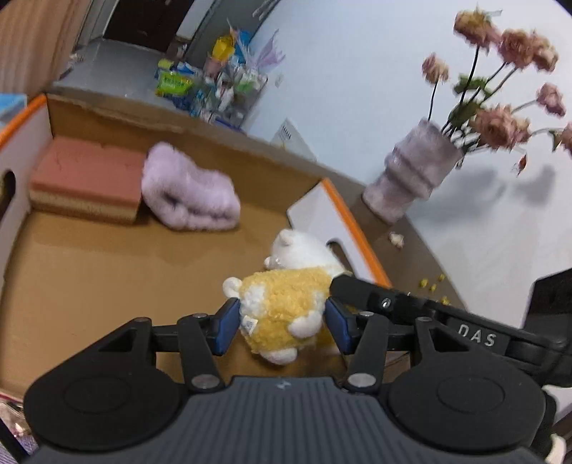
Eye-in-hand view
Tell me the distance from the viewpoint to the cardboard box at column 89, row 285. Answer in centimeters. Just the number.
14.5

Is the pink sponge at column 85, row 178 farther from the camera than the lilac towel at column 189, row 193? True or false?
False

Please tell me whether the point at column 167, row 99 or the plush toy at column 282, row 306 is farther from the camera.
point at column 167, row 99

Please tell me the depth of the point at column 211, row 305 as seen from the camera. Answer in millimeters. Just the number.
196

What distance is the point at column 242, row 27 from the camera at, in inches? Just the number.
78.2

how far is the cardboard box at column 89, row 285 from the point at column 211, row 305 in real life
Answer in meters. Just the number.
0.095

